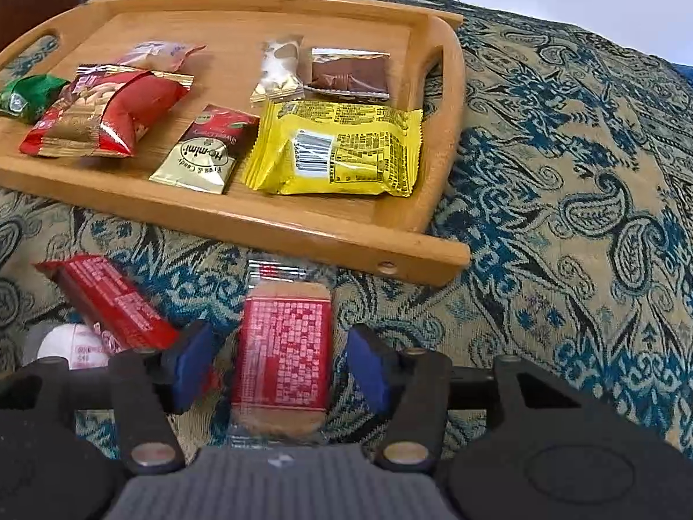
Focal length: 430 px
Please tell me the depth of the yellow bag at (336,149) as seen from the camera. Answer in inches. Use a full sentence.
Looking through the camera, the yellow bag at (336,149) is about 7.9 inches away.
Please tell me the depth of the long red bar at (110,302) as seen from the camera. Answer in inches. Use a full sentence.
Looking through the camera, the long red bar at (110,302) is about 6.5 inches away.
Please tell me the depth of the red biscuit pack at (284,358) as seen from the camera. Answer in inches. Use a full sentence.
Looking through the camera, the red biscuit pack at (284,358) is about 5.7 inches away.
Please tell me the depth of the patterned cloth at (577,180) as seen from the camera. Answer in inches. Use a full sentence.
Looking through the camera, the patterned cloth at (577,180) is about 8.7 inches away.
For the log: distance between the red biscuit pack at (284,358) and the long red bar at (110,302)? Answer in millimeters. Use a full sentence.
The estimated distance from the long red bar at (110,302) to the red biscuit pack at (284,358) is 76 millimeters.
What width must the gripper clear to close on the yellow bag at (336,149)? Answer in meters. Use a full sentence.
The real width of the yellow bag at (336,149) is roughly 0.082 meters.
